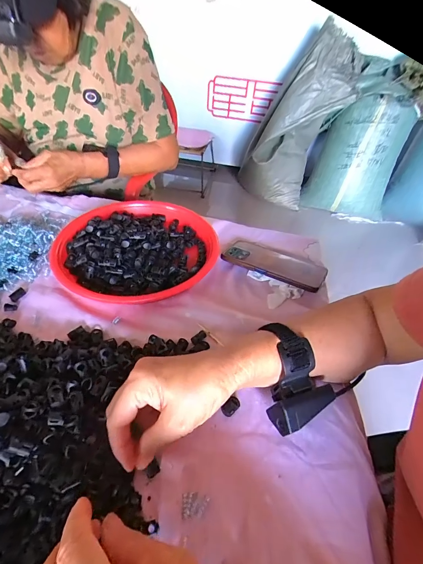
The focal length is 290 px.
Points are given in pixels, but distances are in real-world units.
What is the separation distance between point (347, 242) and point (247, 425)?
1.471m

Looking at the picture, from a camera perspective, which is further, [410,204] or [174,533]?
[410,204]

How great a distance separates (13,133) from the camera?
74.6 centimetres

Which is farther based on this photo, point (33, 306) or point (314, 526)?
point (33, 306)

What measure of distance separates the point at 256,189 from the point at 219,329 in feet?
4.355

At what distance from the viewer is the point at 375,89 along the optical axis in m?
1.276

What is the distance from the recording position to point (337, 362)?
1.031 ft

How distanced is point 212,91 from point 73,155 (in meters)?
1.386

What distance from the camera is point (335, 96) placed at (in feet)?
4.290

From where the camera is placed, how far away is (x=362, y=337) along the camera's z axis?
0.320 m

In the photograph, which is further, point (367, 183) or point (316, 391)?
point (367, 183)

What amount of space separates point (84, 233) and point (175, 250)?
0.151m

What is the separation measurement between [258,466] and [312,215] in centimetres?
156.7

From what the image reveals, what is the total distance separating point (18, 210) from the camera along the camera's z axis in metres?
0.552

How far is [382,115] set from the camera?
1276 millimetres

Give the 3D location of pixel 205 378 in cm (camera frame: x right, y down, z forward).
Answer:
(-0.5, 8.3, 24.7)

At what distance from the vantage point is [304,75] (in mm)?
1280

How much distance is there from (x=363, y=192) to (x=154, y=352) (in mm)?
1503

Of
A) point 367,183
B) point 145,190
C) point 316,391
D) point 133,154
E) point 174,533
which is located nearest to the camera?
point 174,533

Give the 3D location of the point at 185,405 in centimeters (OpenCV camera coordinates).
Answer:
(-2.2, 10.4, 24.1)

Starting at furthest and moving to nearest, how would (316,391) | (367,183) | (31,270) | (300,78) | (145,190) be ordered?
(367,183) → (300,78) → (145,190) → (31,270) → (316,391)

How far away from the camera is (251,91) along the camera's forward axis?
1.605 meters

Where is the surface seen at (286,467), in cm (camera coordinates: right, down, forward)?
(7.2, 17.9, 27.7)
